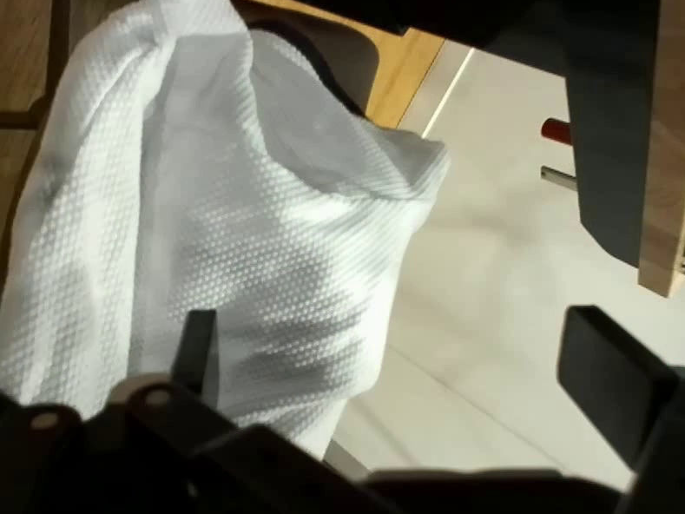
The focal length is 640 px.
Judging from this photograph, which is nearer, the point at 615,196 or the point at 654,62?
the point at 654,62

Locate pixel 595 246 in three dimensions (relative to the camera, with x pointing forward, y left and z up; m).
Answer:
(1.454, -0.541, 0.024)

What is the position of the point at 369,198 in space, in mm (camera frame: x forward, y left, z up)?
(243, -10, 22)

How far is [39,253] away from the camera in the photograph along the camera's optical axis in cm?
17.6

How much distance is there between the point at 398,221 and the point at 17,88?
2.767 ft

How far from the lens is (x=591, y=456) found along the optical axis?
1.39m

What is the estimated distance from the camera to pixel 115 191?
7.66 inches

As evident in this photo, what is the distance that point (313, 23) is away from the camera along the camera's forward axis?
68.8cm

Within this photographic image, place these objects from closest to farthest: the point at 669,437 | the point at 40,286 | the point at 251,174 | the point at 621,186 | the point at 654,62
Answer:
the point at 669,437 → the point at 40,286 → the point at 251,174 → the point at 654,62 → the point at 621,186

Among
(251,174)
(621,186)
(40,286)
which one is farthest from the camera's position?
(621,186)

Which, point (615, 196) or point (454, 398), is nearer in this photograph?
point (615, 196)

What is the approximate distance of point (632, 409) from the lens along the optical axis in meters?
0.13

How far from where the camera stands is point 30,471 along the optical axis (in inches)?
3.53

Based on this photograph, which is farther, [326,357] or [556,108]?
[556,108]

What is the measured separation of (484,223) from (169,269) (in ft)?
4.77

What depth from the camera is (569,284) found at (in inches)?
58.05

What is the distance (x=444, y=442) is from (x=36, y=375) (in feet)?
4.89

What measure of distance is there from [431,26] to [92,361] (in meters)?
0.40

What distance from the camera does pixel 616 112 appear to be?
1.391ft

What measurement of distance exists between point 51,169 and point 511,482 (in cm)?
15.3

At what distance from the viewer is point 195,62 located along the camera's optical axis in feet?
0.75

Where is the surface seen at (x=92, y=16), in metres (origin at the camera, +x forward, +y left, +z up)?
(0.905, 0.369, 0.355)

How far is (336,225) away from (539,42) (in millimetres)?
270
